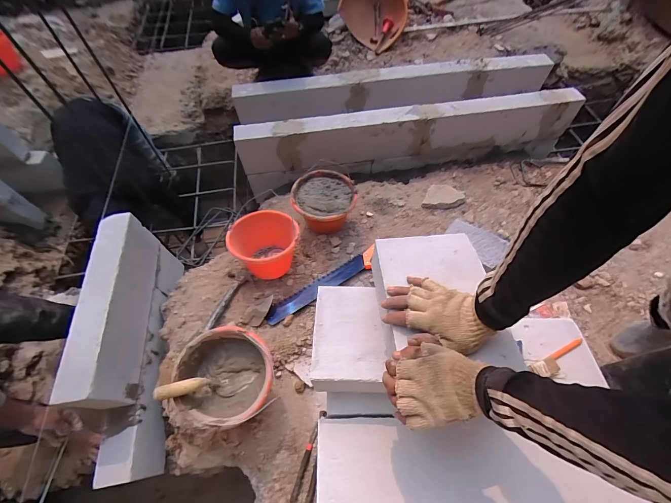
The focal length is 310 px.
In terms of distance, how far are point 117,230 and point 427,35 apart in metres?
2.365

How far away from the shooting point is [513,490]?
55.1 cm

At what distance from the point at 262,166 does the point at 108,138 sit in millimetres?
712

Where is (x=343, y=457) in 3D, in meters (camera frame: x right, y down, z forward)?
(0.015, 0.391, 0.587)

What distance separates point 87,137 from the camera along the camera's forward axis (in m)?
1.311

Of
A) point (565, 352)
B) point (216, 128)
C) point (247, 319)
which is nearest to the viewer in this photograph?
point (565, 352)

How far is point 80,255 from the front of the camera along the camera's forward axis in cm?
163.5

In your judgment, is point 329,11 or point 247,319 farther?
point 329,11

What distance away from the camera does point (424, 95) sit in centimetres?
156.0

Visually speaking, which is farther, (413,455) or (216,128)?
(216,128)

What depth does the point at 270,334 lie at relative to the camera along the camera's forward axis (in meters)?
0.983

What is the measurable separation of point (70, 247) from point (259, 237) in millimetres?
1182

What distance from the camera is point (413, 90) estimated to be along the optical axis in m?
1.541

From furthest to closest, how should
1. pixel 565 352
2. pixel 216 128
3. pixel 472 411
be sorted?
pixel 216 128, pixel 565 352, pixel 472 411

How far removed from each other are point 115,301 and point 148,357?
23.0cm

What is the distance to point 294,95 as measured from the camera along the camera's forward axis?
1.425 m

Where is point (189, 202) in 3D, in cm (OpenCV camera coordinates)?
(-83.3, -28.3, 176.2)

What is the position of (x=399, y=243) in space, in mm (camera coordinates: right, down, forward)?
(132, -17, 640)

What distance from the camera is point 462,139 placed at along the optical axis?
4.811 ft

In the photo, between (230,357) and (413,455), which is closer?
(413,455)

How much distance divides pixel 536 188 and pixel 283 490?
150.1 centimetres

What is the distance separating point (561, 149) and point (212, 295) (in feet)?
7.603

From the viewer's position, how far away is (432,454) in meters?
0.591
